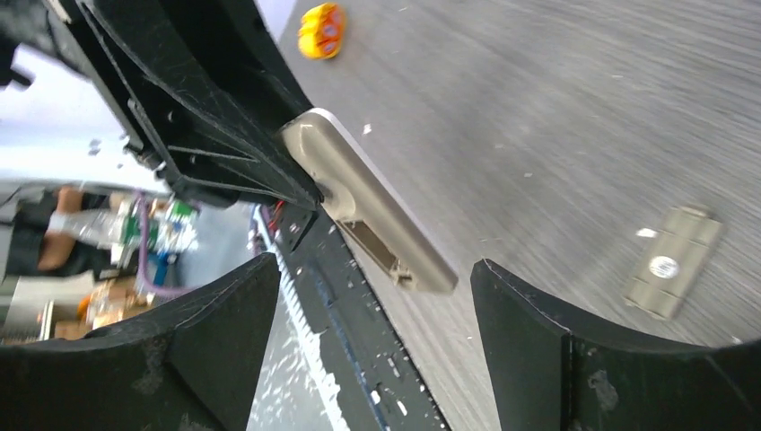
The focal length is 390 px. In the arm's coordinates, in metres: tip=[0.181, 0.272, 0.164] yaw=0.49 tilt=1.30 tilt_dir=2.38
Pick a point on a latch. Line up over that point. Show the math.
Latch: pixel (363, 206)
Going straight down, the gripper lands at: (550, 287)
Gap right in the picture: about -0.033 m
Gap up in the picture: about 0.034 m
Picture right, in the arm's axes = (cos(yaw), sin(yaw)) = (cos(0.49), sin(0.49)) = (0.882, 0.471)
Picture up, in the arm's axes = (-sin(yaw), cos(yaw)) = (-0.471, 0.882)
Move = gap right * picture right + gap up * picture up = -0.033 * (0.882, 0.471) + 0.034 * (-0.471, 0.882) = (-0.045, 0.014) m
Goal = tip + move = (0.181, 0.272) + (-0.045, 0.014) = (0.136, 0.286) m
Length of the move = sqrt((-0.045)^2 + 0.014^2) = 0.047 m
Already lined up (within 0.02 m)? 0.047 >= 0.02, so no
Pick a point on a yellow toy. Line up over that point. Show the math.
Yellow toy: pixel (323, 21)
Going straight down, the gripper lands at: (550, 287)
Gap right in the picture: about -0.217 m
Gap up in the picture: about 0.323 m
Picture right, in the arm's axes = (cos(yaw), sin(yaw)) = (cos(0.49), sin(0.49)) = (0.882, 0.471)
Picture up, in the arm's axes = (-sin(yaw), cos(yaw)) = (-0.471, 0.882)
Move = gap right * picture right + gap up * picture up = -0.217 * (0.882, 0.471) + 0.323 * (-0.471, 0.882) = (-0.344, 0.183) m
Goal = tip + move = (0.181, 0.272) + (-0.344, 0.183) = (-0.163, 0.455) m
Length of the move = sqrt((-0.344)^2 + 0.183^2) = 0.390 m
Already lined up (within 0.02 m)? 0.390 >= 0.02, so no
